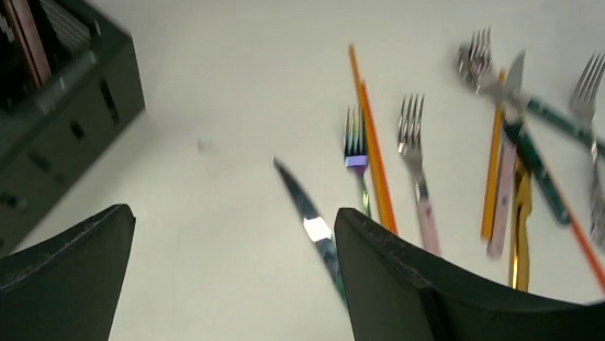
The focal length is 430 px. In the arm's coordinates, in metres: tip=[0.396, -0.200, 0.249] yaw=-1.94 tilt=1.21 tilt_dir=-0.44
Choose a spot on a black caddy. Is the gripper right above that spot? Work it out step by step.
Black caddy: pixel (67, 149)
Spot straight below the gripper: (195, 268)
Offset right in the image ≈ -0.096 m
Offset up in the image ≈ 0.072 m
Image right, in the arm's axes = (cos(yaw), sin(yaw)) = (cos(-1.94), sin(-1.94)) = (-0.361, -0.933)
Image up, in the arm's axes = (-sin(yaw), cos(yaw)) = (0.933, -0.361)
Move = offset right · image right + offset up · image up = -0.096 · (-0.361, -0.933) + 0.072 · (0.933, -0.361) = (0.102, 0.064) m
Target = tip + move = (0.396, -0.200) + (0.102, 0.064) = (0.498, -0.136) m
Length of the move = √(0.102² + 0.064²) = 0.120 m
Lined up (within 0.02 m)? 0.120 ≥ 0.02, so no
